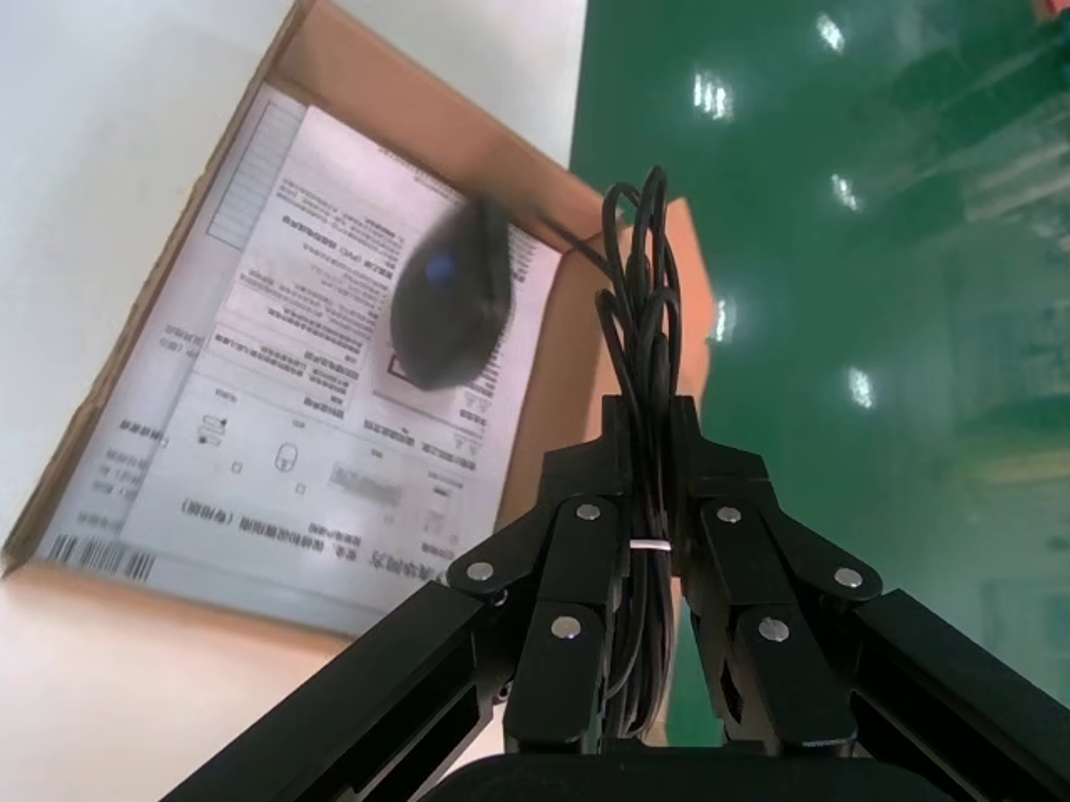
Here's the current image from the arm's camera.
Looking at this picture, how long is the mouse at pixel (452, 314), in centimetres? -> roughly 8.4 centimetres
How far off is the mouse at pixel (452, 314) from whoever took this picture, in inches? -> roughly 12.6 inches
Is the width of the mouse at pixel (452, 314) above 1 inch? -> yes
